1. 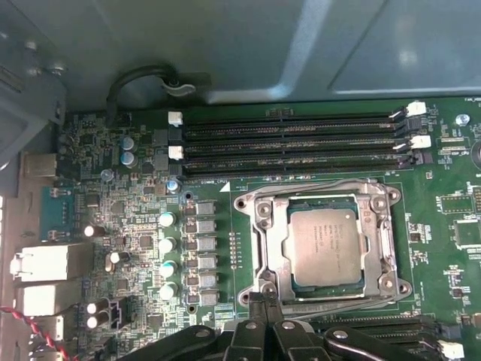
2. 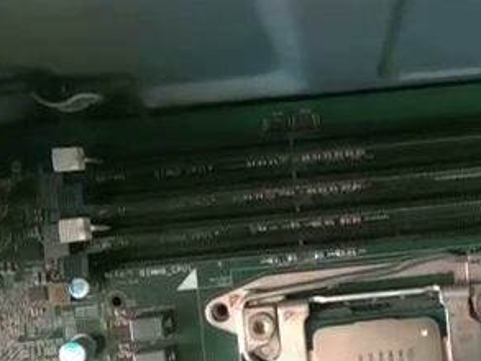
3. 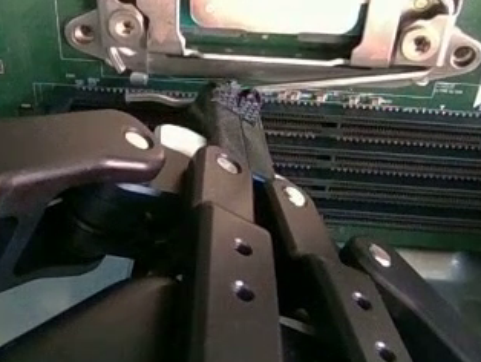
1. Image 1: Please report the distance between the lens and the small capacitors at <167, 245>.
0.170 meters
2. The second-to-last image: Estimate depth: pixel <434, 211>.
0.193 meters
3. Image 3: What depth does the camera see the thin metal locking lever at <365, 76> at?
0.153 meters
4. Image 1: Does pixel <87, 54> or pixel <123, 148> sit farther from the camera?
pixel <123, 148>
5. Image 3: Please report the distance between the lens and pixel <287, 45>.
0.148 meters
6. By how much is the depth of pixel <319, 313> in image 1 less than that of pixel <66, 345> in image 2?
0.030 meters
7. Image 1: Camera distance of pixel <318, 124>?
0.186 meters
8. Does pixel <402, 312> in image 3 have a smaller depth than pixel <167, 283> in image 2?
yes
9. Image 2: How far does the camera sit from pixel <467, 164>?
0.192 meters
